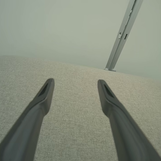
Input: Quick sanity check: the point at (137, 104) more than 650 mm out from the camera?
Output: No
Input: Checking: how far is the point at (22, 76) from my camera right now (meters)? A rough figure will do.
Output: Roughly 0.30 m from the viewpoint.
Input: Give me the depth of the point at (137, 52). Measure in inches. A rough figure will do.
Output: I'd say 29 in.
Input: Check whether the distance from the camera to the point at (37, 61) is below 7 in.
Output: No
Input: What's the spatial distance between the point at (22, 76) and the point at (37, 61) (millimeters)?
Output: That's roughly 115 mm.
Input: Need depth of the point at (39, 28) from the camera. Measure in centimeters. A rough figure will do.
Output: Depth: 54 cm.
